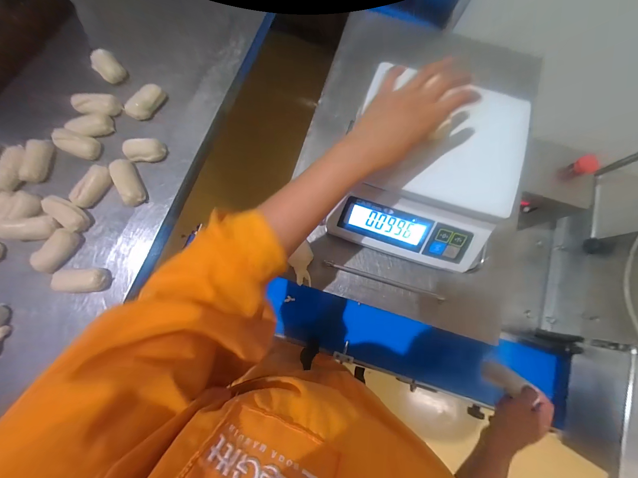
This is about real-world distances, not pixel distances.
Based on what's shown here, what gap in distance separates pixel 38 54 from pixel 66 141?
0.319m

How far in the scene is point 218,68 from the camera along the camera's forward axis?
0.622 metres

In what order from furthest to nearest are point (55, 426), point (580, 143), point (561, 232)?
point (580, 143)
point (561, 232)
point (55, 426)

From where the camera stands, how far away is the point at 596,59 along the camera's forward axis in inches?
30.72

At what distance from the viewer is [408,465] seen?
20.9 cm

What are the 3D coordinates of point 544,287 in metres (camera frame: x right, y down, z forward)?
(0.575, 0.123, 0.687)

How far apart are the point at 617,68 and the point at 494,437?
3.348ft

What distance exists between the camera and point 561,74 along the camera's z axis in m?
0.855

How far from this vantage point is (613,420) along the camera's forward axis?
1.486 ft

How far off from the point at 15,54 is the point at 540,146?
3.901 ft

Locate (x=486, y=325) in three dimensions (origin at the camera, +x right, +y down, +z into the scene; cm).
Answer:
(28.9, 14.9, 46.4)

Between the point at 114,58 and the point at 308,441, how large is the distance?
778mm

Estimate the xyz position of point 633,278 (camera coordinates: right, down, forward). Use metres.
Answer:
(0.579, 0.073, 0.495)

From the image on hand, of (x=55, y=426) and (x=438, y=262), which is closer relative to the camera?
(x=55, y=426)

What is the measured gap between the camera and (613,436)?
446 mm

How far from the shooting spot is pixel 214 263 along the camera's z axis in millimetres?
249

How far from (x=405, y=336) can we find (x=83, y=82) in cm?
105.6

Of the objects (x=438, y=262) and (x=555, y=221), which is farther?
(x=555, y=221)

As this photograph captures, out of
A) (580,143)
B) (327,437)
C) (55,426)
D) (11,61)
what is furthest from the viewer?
(580,143)

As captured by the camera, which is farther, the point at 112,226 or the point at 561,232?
the point at 561,232

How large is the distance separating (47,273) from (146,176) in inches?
10.66

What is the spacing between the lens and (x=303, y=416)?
204mm

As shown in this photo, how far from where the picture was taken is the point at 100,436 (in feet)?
0.484
